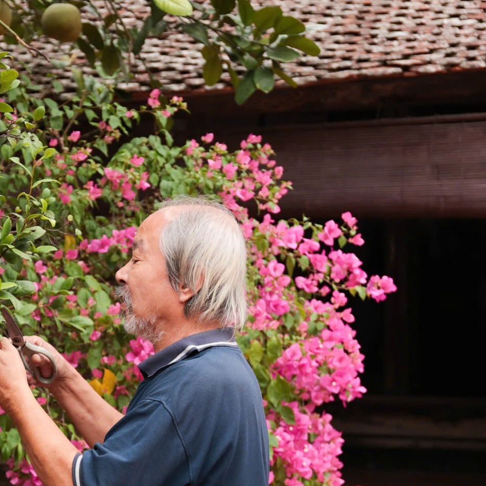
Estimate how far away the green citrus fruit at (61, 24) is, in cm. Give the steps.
Edge pixels: (40, 22), (81, 22)
Real size ~ 14.1 cm
Size in the image = 81 - 40 = 41 px
Focal length ~ 990 px
Distance from the camera = focal length * real size / size in the image = 990 * 14.1 / 41 = 340.5 cm
